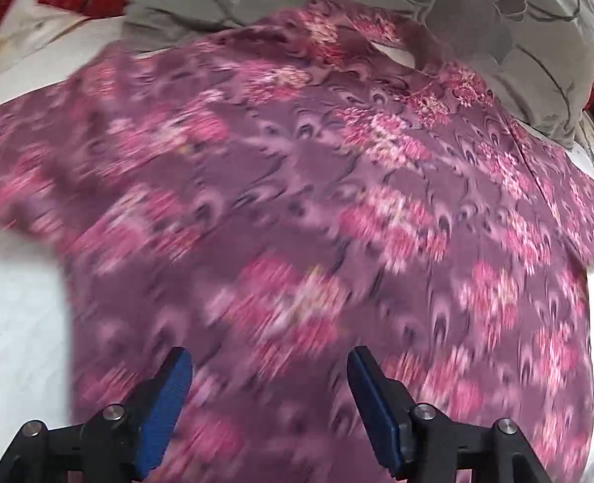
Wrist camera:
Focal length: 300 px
Estimate the camera's range to the surface at (179,325). (in millimeters)
131
Estimate the camera's range to the surface at (64,403). (in millimeters)
97
Estimate the camera's range to the surface at (209,289). (in millimeters)
144
Estimate the camera's range to the surface at (85,356). (in millimeters)
112
